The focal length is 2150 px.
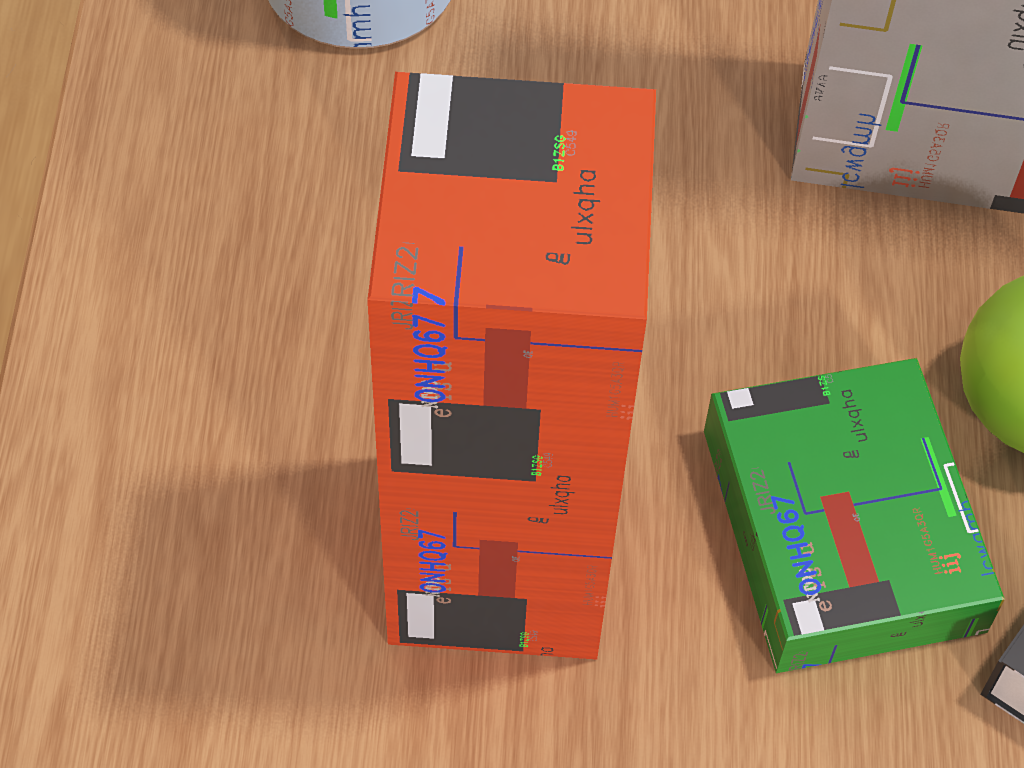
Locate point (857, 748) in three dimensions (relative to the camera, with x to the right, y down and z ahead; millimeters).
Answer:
(107, 112, 663)

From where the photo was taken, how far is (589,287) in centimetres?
50.9

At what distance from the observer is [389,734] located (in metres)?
0.66

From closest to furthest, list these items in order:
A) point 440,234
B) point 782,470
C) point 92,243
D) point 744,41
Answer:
point 440,234
point 782,470
point 92,243
point 744,41

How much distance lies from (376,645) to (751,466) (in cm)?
13.1

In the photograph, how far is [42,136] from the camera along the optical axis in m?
1.63

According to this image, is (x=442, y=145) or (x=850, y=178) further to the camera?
(x=850, y=178)

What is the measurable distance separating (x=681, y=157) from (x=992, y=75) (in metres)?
0.12

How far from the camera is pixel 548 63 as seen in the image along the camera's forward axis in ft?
2.62

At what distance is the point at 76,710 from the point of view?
663mm

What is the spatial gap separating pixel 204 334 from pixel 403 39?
0.470 feet

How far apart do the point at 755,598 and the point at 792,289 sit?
0.12m

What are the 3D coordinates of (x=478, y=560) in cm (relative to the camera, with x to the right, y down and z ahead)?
(-1.0, 5.1, 62.1)

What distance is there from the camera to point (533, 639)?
66.6cm

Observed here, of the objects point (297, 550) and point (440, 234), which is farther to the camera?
point (297, 550)

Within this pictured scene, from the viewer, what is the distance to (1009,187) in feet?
2.48

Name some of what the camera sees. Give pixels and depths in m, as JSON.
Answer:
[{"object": "box", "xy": [507, 354], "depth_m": 0.523}]

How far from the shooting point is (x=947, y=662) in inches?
26.73
